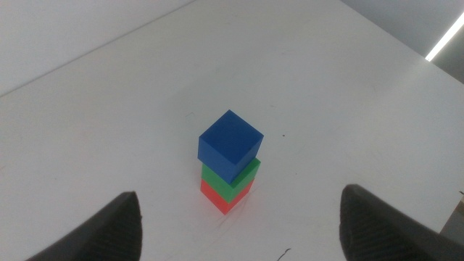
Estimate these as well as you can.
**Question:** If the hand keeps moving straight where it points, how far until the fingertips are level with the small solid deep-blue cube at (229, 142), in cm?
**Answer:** Something like 21.2 cm.

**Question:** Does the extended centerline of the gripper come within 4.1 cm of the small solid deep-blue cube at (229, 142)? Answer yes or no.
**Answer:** no

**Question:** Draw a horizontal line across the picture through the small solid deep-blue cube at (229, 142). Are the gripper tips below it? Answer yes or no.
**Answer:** Yes.

